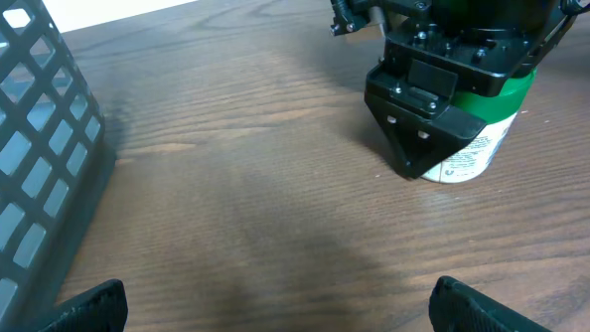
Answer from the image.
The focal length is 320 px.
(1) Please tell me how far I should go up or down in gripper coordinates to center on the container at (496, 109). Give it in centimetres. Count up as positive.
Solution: 2.7
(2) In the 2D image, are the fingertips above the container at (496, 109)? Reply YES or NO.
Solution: NO
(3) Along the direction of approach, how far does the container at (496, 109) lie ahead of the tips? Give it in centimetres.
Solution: 11.4
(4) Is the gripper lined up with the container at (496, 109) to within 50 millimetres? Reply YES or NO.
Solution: NO
